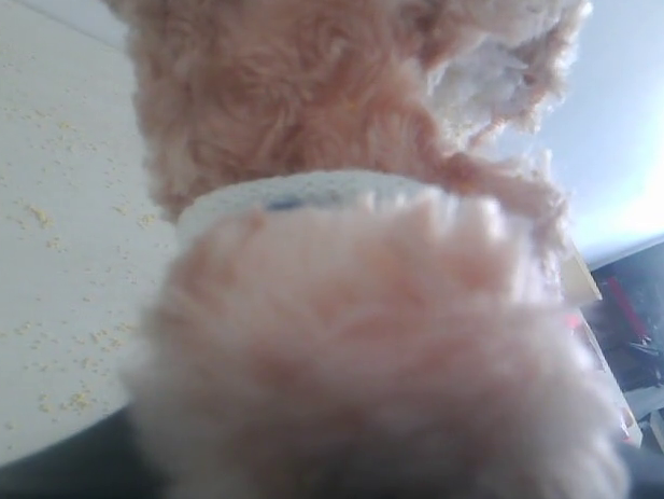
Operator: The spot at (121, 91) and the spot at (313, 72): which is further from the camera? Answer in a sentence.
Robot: Depth comparison of the spot at (121, 91) and the spot at (313, 72): the farther is the spot at (121, 91).
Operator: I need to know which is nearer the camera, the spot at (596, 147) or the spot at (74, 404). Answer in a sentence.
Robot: Of the spot at (596, 147) and the spot at (74, 404), the shallower in depth is the spot at (74, 404).
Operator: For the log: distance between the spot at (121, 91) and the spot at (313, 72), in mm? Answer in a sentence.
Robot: The spot at (313, 72) lies at a distance from the spot at (121, 91) of about 377 mm.
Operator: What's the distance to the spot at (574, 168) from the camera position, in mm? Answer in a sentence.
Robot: The estimated depth of the spot at (574, 168) from the camera is 1123 mm.
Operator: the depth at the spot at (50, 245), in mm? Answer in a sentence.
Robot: The spot at (50, 245) has a depth from the camera of 304 mm.
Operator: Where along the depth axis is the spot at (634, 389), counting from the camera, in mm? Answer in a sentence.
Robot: The distance from the camera to the spot at (634, 389) is 2830 mm.
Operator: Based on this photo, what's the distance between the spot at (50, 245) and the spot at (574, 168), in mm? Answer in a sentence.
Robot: distance from the spot at (50, 245) to the spot at (574, 168) is roughly 1072 mm
